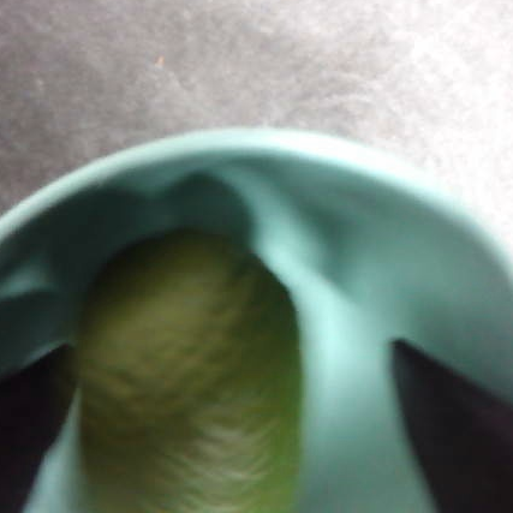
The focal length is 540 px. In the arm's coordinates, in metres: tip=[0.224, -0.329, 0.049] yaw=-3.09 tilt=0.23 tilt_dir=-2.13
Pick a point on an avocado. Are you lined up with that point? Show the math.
Avocado: at (186, 375)
Where the gripper would land: (235, 355)
Error right in the image ≈ -0.012 m
Error up in the image ≈ 0.007 m (measured in the arm's xy plane; from this camera angle, the point appears below the landing spot)
Image right, in the arm's axes = (cos(yaw), sin(yaw)) = (cos(-3.09), sin(-3.09)) = (-0.999, -0.052)
Image up, in the arm's axes = (-sin(yaw), cos(yaw)) = (0.052, -0.999)
Move = error right × image right + error up × image up = -0.012 × (-0.999, -0.052) + 0.007 × (0.052, -0.999) = (0.012, -0.006) m
Target = tip + move = (0.224, -0.329) + (0.012, -0.006) = (0.236, -0.335) m
Length of the move = √(0.012² + (-0.006)²) = 0.013 m
Lined up (within 0.02 m)? 0.013 < 0.02, so yes
